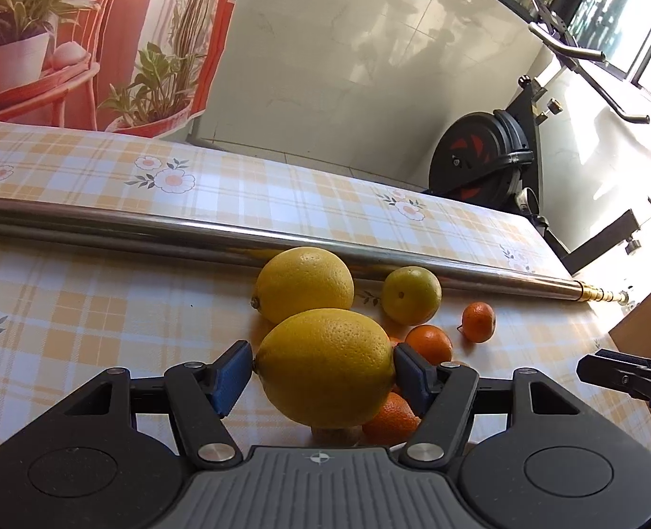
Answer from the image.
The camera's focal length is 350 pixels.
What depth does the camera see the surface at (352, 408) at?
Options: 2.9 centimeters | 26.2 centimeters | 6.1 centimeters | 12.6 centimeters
12.6 centimeters
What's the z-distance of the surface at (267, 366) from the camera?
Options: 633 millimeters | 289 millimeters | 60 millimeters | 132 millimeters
132 millimeters
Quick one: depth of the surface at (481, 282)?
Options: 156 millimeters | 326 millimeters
326 millimeters
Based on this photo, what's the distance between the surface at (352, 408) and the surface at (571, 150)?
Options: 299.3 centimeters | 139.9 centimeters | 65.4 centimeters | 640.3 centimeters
139.9 centimeters
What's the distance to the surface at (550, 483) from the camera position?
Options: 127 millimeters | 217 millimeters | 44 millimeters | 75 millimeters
44 millimeters
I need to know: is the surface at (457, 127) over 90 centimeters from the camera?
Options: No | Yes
Yes
